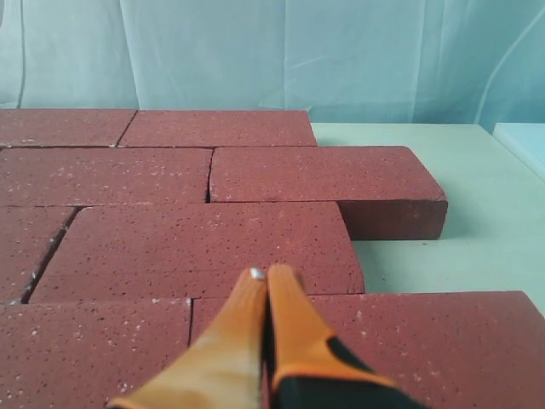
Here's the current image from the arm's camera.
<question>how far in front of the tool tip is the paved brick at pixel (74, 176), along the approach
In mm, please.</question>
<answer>308 mm</answer>
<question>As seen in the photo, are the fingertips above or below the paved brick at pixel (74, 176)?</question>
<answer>below</answer>
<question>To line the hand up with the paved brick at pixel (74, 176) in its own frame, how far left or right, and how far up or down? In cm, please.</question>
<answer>19.7 cm to the left, 7.0 cm down</answer>
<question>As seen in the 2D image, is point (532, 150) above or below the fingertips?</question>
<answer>above</answer>
